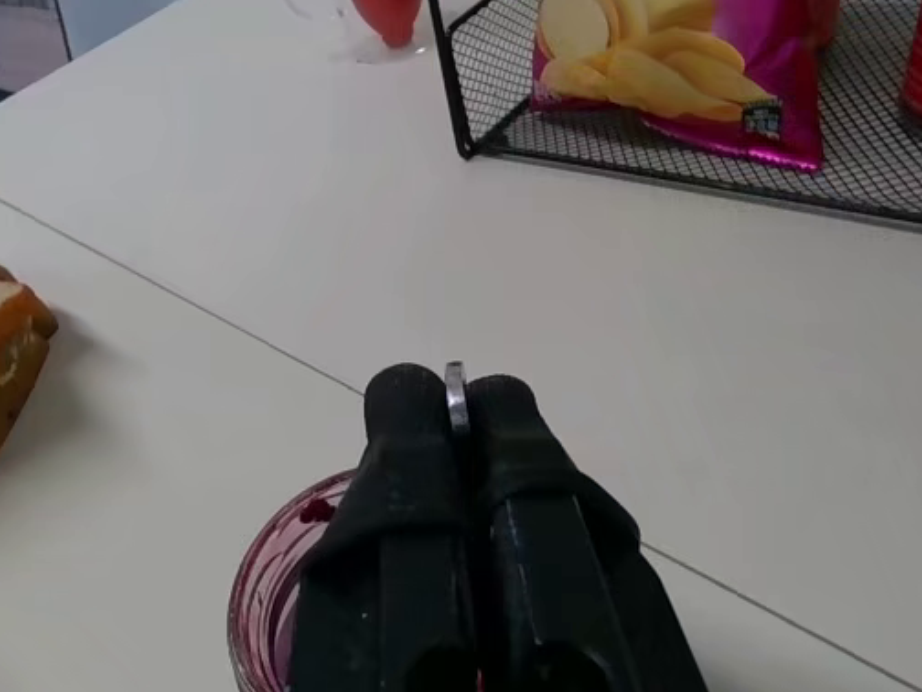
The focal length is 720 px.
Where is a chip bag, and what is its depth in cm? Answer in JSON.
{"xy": [672, 19], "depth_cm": 27.0}
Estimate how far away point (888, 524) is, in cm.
18.9
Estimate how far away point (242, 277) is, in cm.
34.7
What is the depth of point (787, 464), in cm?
20.8
